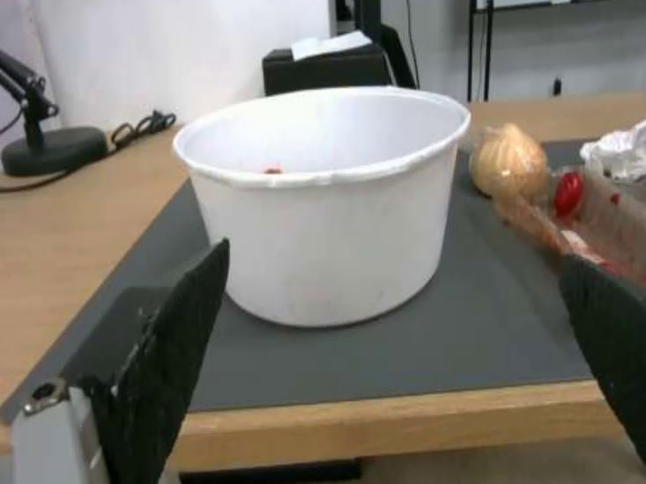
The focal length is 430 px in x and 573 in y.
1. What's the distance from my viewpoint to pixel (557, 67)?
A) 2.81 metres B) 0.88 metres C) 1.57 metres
A)
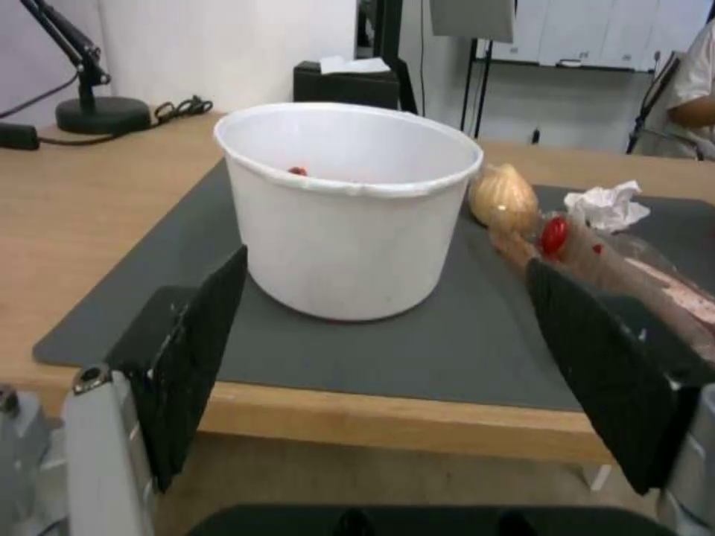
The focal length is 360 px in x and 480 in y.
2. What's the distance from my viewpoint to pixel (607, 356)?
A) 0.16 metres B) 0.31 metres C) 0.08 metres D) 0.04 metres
C)
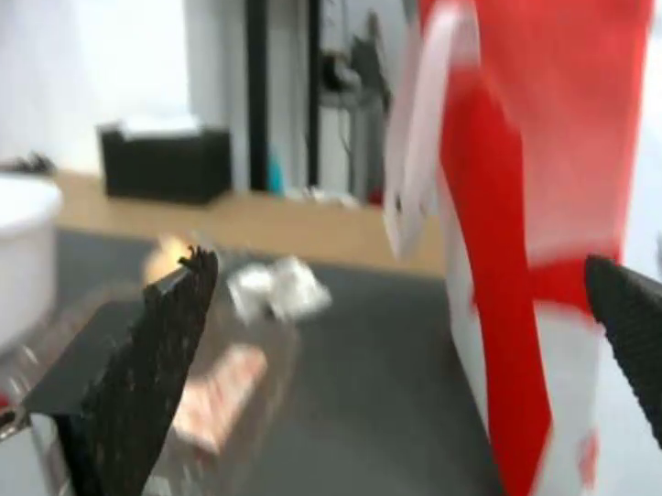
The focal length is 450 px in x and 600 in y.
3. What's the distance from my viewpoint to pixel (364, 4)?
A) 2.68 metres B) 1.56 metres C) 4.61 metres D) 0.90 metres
A)
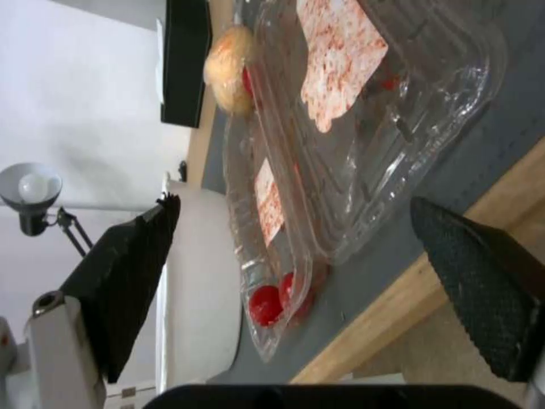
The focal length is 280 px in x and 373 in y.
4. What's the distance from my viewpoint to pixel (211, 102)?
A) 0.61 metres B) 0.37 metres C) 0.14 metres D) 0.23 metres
A)
